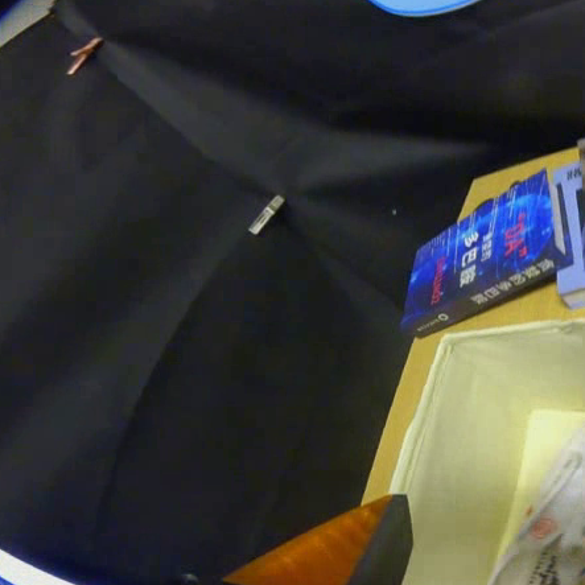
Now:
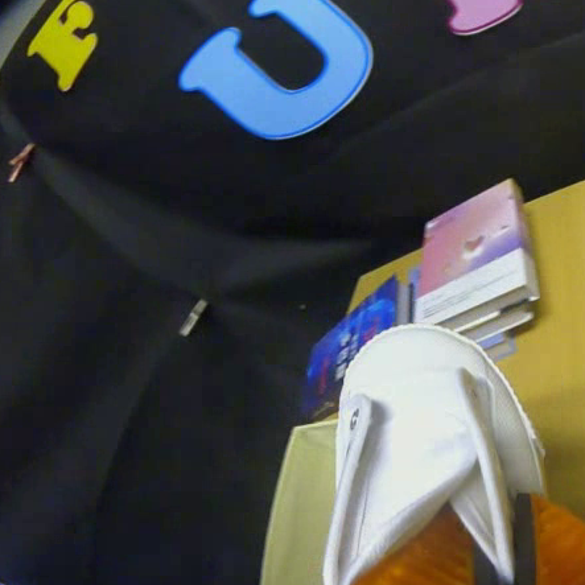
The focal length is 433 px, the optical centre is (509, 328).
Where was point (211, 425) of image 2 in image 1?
[272, 341]
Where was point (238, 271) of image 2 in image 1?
[327, 169]
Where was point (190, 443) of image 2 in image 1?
[245, 360]
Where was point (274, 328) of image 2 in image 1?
[359, 237]
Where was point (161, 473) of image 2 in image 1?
[204, 393]
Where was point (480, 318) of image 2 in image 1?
out of view
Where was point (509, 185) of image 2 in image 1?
out of view
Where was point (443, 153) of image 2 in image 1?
out of view
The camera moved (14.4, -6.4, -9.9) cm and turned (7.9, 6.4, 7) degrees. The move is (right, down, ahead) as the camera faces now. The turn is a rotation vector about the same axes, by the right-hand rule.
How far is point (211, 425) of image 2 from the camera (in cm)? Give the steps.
In image 1: (272, 341)
Lens distortion: too large to triangulate
Depth by eye ≈ 85.2 cm
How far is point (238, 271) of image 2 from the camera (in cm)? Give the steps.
In image 1: (327, 169)
Lens distortion: too large to triangulate
Depth by eye ≈ 91.0 cm
